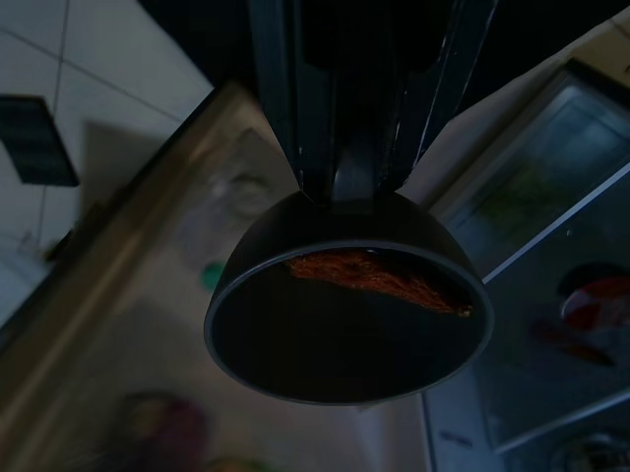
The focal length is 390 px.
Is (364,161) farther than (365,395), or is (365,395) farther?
(365,395)

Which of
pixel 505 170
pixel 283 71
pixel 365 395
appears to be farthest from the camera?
pixel 505 170

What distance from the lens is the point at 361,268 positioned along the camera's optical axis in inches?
5.00

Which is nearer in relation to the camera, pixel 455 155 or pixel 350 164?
pixel 350 164

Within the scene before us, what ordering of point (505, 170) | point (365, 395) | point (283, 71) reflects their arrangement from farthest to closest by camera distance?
point (505, 170) → point (365, 395) → point (283, 71)

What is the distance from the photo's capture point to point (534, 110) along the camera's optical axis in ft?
2.468

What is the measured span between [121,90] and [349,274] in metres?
0.897

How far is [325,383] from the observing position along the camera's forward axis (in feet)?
0.533

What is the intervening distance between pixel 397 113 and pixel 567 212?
0.687m

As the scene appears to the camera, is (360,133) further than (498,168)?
No

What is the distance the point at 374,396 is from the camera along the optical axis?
156 mm

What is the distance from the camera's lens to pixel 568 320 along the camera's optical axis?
26.71 inches

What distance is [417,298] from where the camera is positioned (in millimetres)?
126

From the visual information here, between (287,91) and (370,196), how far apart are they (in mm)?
32

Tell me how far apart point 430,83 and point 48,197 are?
1180 millimetres

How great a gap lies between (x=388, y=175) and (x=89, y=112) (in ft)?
3.242

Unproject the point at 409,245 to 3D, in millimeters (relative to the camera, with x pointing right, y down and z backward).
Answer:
(21, 0, -88)

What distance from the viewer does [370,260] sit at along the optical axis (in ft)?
0.411

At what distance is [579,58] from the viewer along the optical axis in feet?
2.314

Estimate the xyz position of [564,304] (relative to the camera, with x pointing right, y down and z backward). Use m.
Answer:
(0.436, 0.107, -0.681)

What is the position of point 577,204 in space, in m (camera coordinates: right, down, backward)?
(0.415, -0.063, -0.617)

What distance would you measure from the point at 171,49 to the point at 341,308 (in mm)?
778

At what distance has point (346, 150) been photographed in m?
0.078
